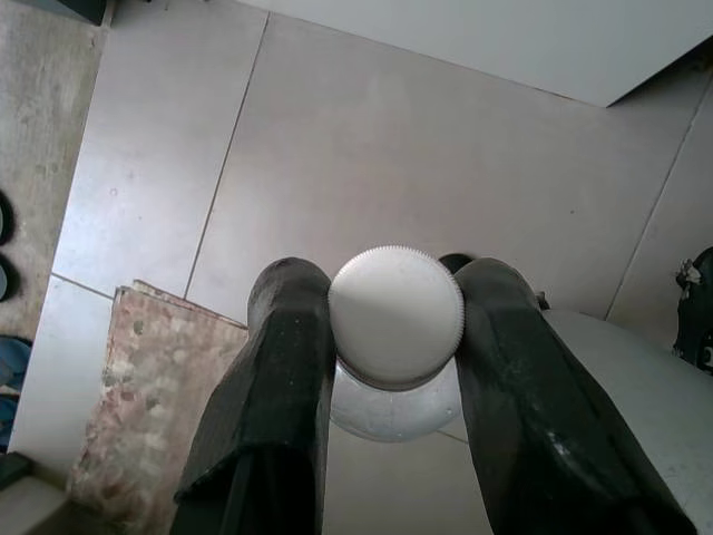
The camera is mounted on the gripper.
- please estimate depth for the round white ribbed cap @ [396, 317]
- 8.3 cm
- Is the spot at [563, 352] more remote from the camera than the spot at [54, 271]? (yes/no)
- no
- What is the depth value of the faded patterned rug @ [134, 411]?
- 74.5 cm
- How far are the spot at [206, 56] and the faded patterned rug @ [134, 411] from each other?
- 58.1 cm
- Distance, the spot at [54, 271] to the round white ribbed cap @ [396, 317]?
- 85.0 cm
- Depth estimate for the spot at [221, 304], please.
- 71.2 cm
